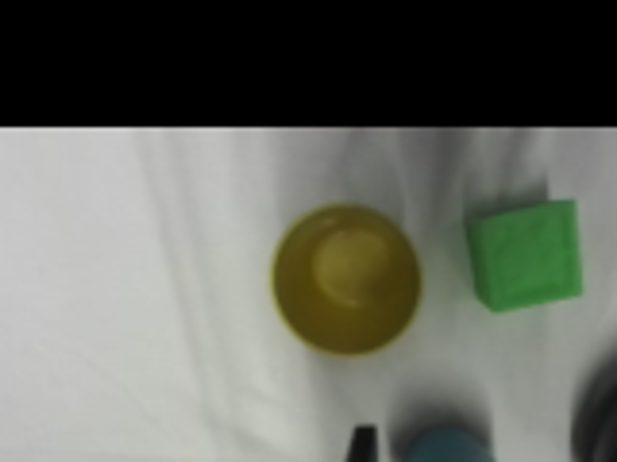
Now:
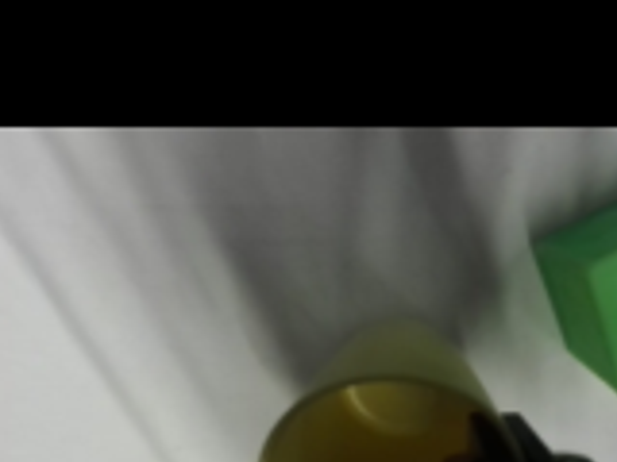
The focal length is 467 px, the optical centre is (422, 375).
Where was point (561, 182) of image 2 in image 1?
[488, 185]
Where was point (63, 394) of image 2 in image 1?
[148, 239]
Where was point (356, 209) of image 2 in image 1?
[362, 170]
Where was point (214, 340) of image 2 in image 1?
[254, 229]
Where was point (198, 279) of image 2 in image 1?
[256, 187]
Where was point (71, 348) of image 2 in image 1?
[164, 210]
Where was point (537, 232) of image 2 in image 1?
[469, 214]
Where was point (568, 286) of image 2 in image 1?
[475, 240]
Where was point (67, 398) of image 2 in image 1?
[149, 242]
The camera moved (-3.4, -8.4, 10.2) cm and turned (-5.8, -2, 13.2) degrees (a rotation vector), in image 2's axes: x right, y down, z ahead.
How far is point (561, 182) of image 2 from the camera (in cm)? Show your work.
Match in image 1: (488, 185)
Lens distortion: small
With the camera's turn undone = (488, 185) rotated by (5.8, 2, -13.2) degrees = (455, 114)
Disparity in x = 455 - 561 = -106 px
Pixels from centre = 455 - 422 = 33 px
Depth = (focal length * move right - pixels from centre * move ahead) / disparity = (467 * (-3.4) - 33 * 10.2) / (-106) = (-1587.8 - 336.6) / (-106) = -1924.4 / (-106) = 18.2 cm
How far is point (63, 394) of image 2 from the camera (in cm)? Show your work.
Match in image 1: (148, 239)
Lens distortion: small
With the camera's turn undone = (148, 239) rotated by (5.8, 2, -13.2) degrees = (133, 256)
Disparity in y = 256 - 394 = -138 px
Pixels from centre = 256 - 375 = -119 px
Depth = (focal length * move down - pixels from centre * move ahead) / disparity = (467 * (-8.4) - (-119) * 10.2) / (-138) = (-3922.8 - (-1213.8)) / (-138) = -2709 / (-138) = 19.6 cm
